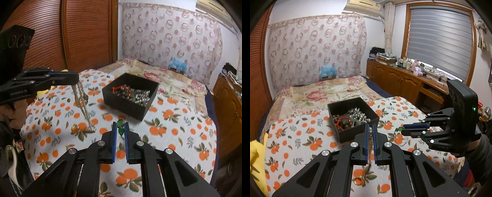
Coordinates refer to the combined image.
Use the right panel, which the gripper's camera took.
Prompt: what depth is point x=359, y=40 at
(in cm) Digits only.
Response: 178.3

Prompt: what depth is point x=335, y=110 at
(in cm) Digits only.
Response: 31.4

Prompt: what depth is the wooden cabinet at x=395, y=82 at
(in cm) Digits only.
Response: 161.3

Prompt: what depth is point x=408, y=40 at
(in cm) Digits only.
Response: 158.0

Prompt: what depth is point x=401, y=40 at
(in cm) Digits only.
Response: 166.7

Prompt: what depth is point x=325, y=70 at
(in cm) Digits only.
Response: 175.1

